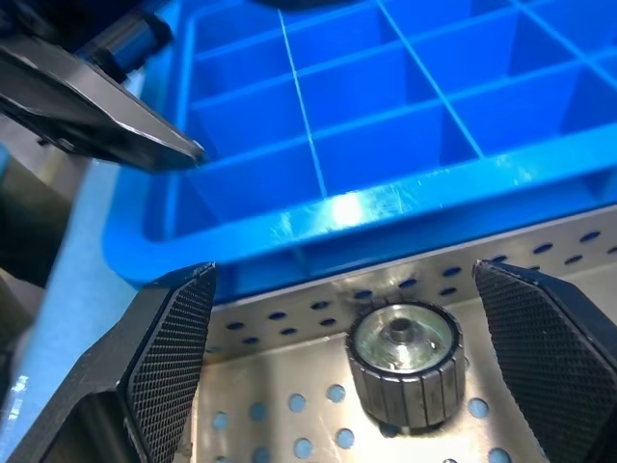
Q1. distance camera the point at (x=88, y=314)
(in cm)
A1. Approx. 18.4 centimeters.

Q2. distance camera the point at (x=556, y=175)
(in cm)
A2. Approx. 9.5 centimeters.

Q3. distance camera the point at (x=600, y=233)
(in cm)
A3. Approx. 11.6 centimeters.

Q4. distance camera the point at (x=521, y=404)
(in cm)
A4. Approx. 8.0 centimeters.

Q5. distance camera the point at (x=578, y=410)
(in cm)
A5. Approx. 6.4 centimeters.

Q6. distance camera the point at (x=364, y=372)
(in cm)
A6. Approx. 10.9 centimeters.

